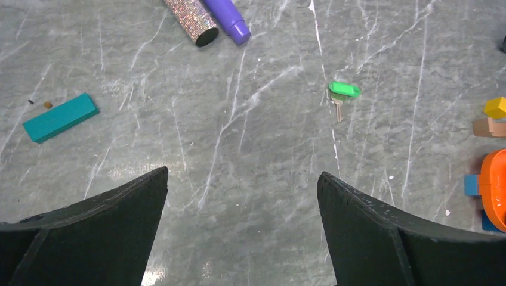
Q1. Would moving the gripper leftward in the image take it from the orange curved track toward the blue brick at (55,121)?
A1. Yes

Q2. If a plate must go to the right of both the bright green oblong key at (339,87) and the blue brick at (55,121) in the image, which one must it go beside, the blue brick at (55,121) or the bright green oblong key at (339,87)?
A2. The bright green oblong key

Q3. Suppose this photo were printed on window glass so it reads correctly from indoors. Seen from outdoors, is the bright green oblong key at (339,87) to the left or right of the orange curved track?
A3. Right

Q4. Which of the blue brick at (55,121) or the orange curved track sits with a smaller gap to the image's lower border?
A4. The orange curved track

